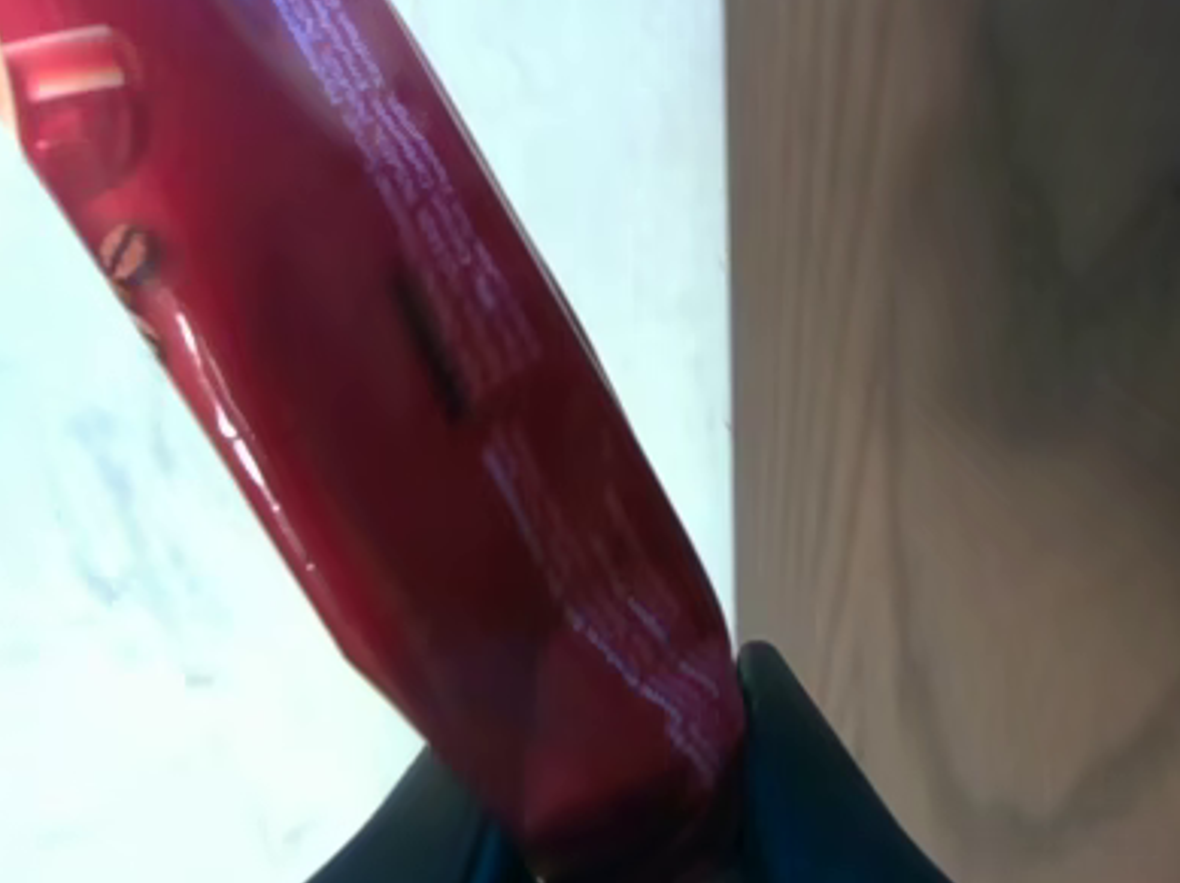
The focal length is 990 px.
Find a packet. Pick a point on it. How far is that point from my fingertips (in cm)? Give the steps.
Where the fingertips would meet: at (619, 696), depth ≈ 9.5 cm
Packet: at (192, 62), depth ≈ 5.4 cm
Ahead = object depth - fingertip depth = 5.4 - 9.5 = -4.1 cm
Right of the fingertips ≈ -2.3 cm
Down from the fingertips ≈ -4.9 cm
Distance = √(ahead² + right² + down²) = √((-4.1)² + (-2.3)² + (-4.9)²) = 6.8 cm
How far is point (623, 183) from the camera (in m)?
0.22
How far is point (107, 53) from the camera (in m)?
0.05
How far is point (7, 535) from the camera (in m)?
0.21
